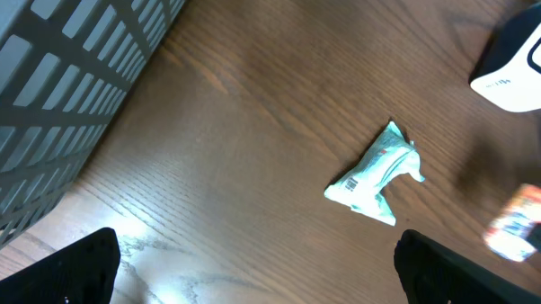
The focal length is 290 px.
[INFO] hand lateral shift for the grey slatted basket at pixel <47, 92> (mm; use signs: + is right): -103
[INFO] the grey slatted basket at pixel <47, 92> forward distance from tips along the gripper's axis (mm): 69
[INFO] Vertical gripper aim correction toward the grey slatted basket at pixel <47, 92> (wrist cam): up
